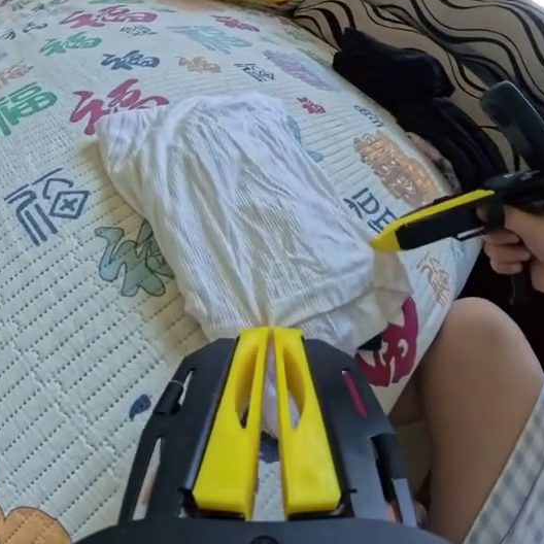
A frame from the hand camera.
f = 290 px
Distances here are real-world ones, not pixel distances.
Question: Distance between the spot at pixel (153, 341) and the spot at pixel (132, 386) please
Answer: The Euclidean distance from the spot at pixel (153, 341) to the spot at pixel (132, 386) measures 3cm.

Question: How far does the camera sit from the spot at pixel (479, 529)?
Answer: The camera depth at the spot at pixel (479, 529) is 15cm.

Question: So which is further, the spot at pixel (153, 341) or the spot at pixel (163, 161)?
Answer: Between the spot at pixel (153, 341) and the spot at pixel (163, 161), the object deeper in the scene is the spot at pixel (163, 161).

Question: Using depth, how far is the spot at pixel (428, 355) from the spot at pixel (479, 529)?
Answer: distance from the spot at pixel (428, 355) to the spot at pixel (479, 529) is roughly 19cm

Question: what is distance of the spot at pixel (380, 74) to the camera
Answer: The spot at pixel (380, 74) has a depth from the camera of 54cm.

